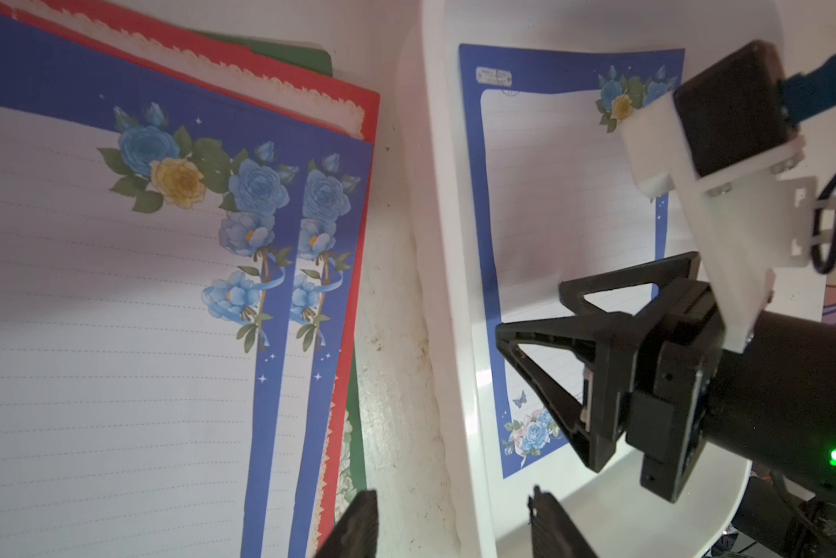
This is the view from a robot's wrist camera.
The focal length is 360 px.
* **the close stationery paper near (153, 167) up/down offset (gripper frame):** Up 0.071 m
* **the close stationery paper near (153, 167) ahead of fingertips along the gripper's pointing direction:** 0.084 m
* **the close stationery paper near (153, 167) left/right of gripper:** Left
